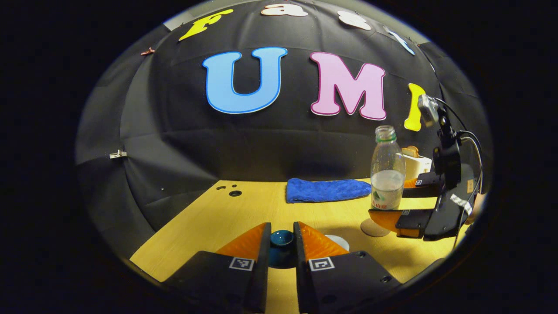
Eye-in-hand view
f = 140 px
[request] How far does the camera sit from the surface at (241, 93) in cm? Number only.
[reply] 44.8
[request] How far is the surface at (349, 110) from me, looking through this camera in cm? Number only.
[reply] 48.6
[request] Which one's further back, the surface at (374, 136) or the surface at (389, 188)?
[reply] surface at (374, 136)
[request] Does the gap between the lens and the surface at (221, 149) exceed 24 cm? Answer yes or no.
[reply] Yes
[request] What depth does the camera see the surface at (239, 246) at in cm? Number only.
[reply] 8.8
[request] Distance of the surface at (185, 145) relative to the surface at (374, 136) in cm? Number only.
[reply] 86.5
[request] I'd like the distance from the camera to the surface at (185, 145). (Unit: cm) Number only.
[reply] 54.0
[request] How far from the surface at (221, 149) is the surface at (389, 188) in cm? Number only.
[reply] 59.7
